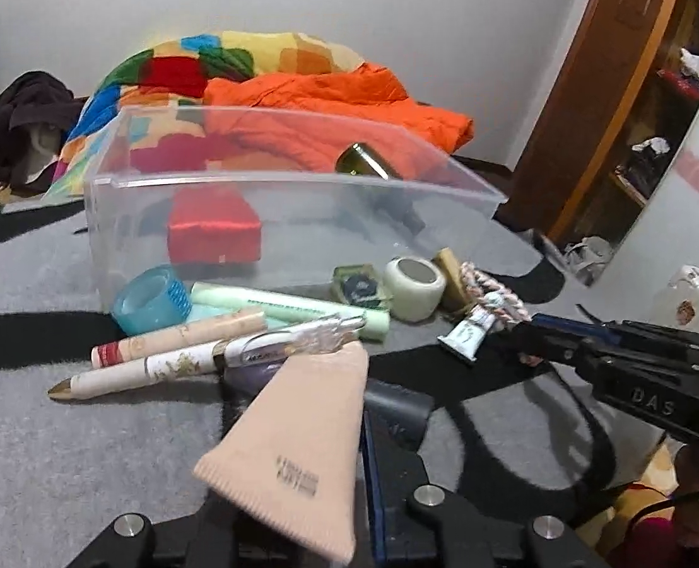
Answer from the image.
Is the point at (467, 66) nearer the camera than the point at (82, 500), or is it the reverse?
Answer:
point at (82, 500)
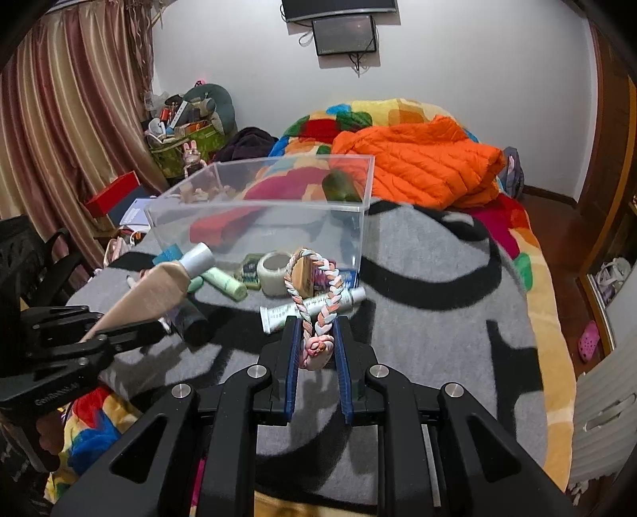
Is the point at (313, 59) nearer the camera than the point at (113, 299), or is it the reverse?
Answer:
point at (113, 299)
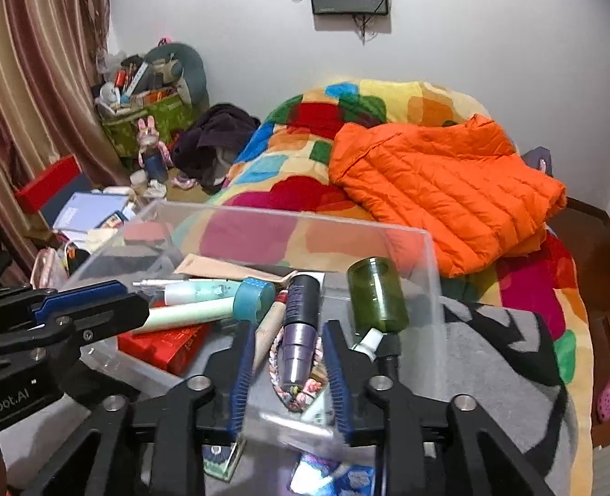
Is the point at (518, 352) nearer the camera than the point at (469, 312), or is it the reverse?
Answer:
point at (518, 352)
